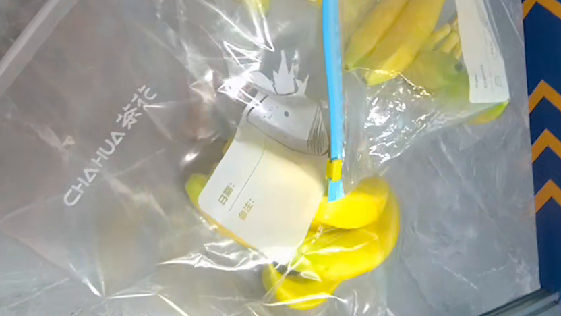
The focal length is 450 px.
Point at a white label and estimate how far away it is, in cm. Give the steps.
Location: (263, 192)
Edge pixels: (219, 163), (313, 217)
Apparent size = √((313 - 219)² + (217 - 163)²) = 108 px
Real size ≈ 7.0 cm
Depth = focal length · real size / apparent size = 450 · 7.0 / 108 = 29.2 cm
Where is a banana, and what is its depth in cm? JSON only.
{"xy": [411, 30], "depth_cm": 39.0}
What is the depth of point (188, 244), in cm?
34.1
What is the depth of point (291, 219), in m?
0.29
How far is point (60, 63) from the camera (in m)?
0.29
